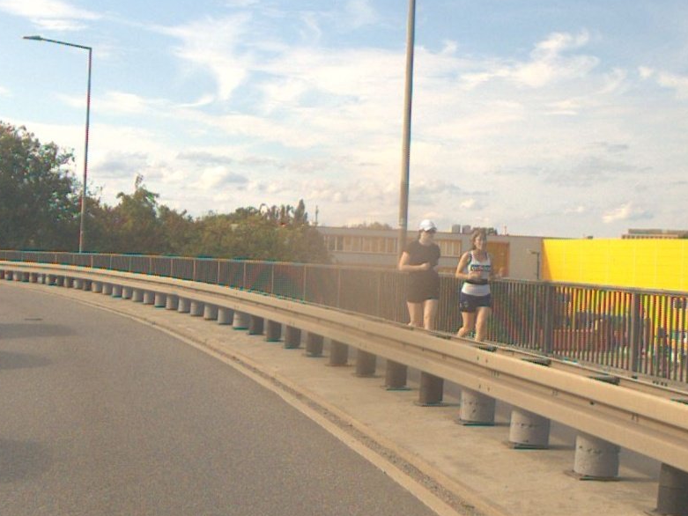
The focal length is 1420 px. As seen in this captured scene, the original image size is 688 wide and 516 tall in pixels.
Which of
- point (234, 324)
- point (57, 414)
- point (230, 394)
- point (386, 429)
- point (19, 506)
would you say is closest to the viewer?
point (19, 506)

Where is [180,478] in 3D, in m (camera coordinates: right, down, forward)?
(-1.06, 1.37, 9.22)

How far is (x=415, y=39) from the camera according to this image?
24900 millimetres

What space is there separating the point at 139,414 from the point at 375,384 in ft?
9.60

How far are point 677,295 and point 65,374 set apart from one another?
6.71 m

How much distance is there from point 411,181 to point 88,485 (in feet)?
53.7

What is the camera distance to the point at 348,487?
903cm

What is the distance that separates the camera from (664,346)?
14752 mm

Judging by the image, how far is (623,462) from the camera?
9.02 metres

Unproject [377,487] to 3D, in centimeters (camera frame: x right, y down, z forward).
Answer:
(21, 137, 901)

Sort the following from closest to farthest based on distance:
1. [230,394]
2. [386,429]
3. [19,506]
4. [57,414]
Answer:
[19,506] < [386,429] < [57,414] < [230,394]

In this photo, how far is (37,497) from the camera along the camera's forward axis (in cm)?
850

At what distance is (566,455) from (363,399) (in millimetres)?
3768

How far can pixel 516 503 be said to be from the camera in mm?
8192

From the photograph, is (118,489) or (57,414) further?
(57,414)

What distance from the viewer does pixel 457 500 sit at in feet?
28.5

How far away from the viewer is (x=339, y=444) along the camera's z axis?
36.0 feet

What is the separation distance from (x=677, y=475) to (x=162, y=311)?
2212cm

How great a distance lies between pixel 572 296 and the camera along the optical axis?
675 inches

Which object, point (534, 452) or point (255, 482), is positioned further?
point (534, 452)

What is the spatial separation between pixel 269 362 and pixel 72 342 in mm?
4937

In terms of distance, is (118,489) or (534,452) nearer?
(118,489)

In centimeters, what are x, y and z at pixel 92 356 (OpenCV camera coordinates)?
(-334, 125, 1875)
